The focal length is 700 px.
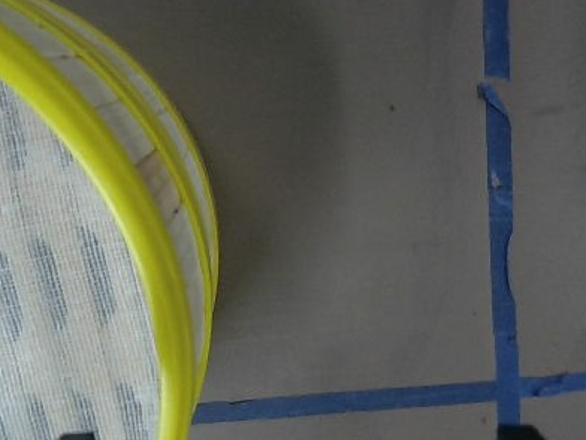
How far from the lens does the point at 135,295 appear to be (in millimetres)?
199

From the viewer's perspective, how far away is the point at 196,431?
1.024ft

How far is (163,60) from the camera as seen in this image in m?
0.274

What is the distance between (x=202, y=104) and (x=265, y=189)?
44 mm

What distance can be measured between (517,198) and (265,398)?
0.451 feet

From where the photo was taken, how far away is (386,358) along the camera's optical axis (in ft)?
1.010

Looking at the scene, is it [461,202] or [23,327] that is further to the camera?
[461,202]

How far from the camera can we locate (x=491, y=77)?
0.282m

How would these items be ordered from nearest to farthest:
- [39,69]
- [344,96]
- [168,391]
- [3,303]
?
[39,69]
[168,391]
[3,303]
[344,96]

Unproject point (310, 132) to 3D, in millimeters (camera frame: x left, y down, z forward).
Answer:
(-7, -36, 284)

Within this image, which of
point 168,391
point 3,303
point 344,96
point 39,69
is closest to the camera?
point 39,69

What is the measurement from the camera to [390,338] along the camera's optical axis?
30.6 centimetres

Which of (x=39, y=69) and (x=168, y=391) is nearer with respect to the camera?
(x=39, y=69)

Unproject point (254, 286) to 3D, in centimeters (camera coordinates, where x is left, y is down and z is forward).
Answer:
(1.6, 2.8, 29.8)

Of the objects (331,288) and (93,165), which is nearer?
(93,165)

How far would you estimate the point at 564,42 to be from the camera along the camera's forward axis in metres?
0.281

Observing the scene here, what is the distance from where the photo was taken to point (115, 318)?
0.202 meters

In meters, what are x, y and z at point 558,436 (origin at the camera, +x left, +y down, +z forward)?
(-0.117, 0.095, 0.320)

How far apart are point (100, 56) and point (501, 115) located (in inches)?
6.31

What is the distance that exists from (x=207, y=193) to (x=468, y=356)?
135 mm

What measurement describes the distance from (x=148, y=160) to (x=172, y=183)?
1.5 cm

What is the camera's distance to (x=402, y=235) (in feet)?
0.970

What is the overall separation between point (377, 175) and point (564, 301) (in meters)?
0.097
